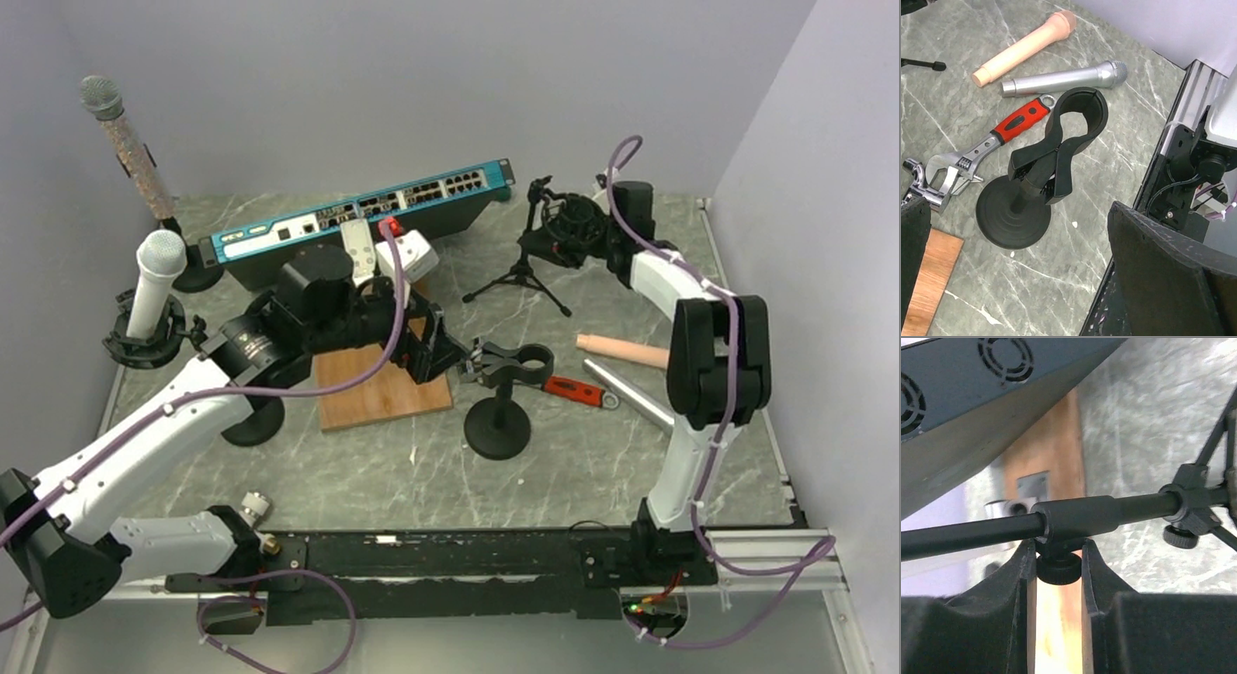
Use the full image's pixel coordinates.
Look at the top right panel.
To be level with the red-handled wrench near (976, 148), the gripper must still advance 0.236 meters.
